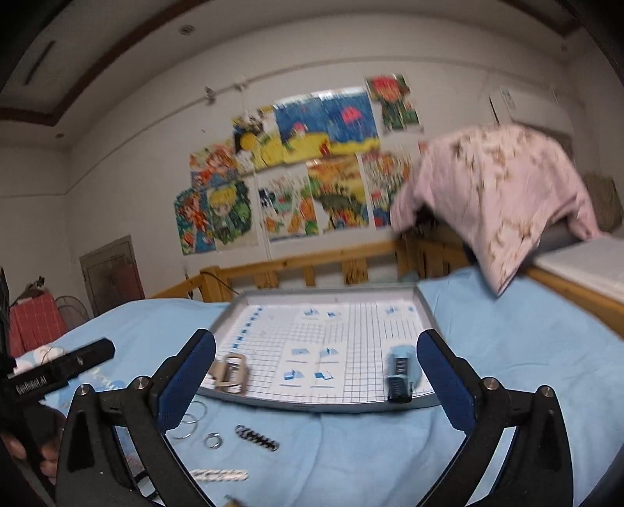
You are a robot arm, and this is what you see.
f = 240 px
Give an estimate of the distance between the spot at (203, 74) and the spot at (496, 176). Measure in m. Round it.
1.67 metres

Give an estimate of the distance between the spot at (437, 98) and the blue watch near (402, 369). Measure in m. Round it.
1.42 metres

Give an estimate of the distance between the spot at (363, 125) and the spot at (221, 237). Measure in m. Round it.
0.96 metres

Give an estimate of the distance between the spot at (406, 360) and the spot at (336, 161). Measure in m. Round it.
1.08 metres

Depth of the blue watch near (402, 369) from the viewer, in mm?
206 millimetres

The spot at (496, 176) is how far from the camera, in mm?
351 millimetres

